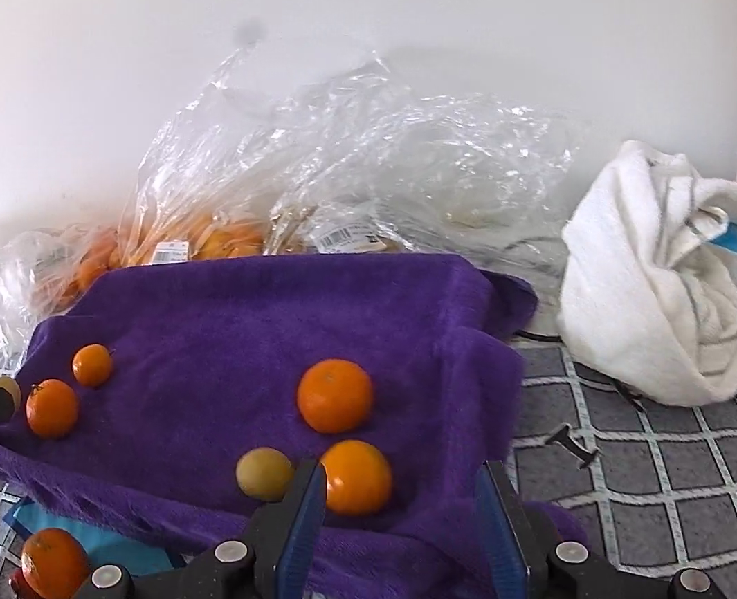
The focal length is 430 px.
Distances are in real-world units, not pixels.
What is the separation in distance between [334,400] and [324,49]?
0.337 m

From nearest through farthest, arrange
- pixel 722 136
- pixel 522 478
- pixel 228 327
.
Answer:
pixel 522 478
pixel 228 327
pixel 722 136

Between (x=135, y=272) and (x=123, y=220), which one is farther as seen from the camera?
(x=123, y=220)

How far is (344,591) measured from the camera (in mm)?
141

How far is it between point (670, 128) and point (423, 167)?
28.4 cm

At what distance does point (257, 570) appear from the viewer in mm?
67

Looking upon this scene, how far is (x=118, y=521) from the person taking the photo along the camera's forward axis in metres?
0.168

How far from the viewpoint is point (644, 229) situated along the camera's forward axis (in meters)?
0.212

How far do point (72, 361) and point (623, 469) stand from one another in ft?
1.271

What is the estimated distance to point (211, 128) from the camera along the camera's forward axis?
0.370 metres

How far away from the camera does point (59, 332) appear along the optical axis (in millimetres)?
288

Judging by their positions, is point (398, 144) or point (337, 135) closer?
point (398, 144)

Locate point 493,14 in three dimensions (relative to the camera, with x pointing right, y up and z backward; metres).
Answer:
(0.109, 0.276, -0.327)

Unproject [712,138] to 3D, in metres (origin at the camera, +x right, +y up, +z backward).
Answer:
(0.376, 0.202, -0.340)

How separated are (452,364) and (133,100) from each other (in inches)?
17.87

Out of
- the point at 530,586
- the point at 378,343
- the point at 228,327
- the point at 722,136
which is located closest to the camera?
the point at 530,586

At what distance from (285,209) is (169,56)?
0.232 m

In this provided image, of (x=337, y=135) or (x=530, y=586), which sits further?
(x=337, y=135)

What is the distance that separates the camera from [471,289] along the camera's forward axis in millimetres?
259

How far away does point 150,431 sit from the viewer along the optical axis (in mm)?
232

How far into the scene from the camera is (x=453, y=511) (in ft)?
0.445

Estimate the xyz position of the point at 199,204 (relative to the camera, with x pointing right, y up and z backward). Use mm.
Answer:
(-170, 100, -401)

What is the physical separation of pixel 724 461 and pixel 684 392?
1.93 inches
